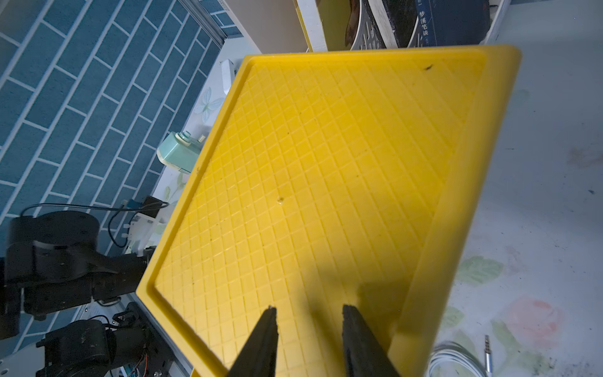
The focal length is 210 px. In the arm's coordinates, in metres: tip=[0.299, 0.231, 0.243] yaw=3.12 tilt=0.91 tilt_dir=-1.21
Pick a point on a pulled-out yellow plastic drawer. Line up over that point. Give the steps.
Pulled-out yellow plastic drawer: at (325, 208)
Where the gripper would land: (314, 313)
Offset right in the picture ≈ 0.008 m
Offset up in the picture ≈ 0.049 m
Picture right, in the arm's axes = (cos(yaw), sin(yaw)) = (cos(3.12), sin(3.12)) = (-1.000, 0.022)
Picture up, in the arm's axes = (-sin(yaw), cos(yaw)) = (-0.022, -1.000)
Move = offset right × picture right + offset up × picture up = 0.008 × (-1.000, 0.022) + 0.049 × (-0.022, -1.000) = (-0.009, -0.049) m
New position = tip + move = (0.299, 0.231) + (-0.009, -0.049) = (0.290, 0.182) m
Distance to move = √((-0.009)² + (-0.049)²) = 0.050 m
Already lined up (within 0.02 m)? 0.050 ≥ 0.02, so no
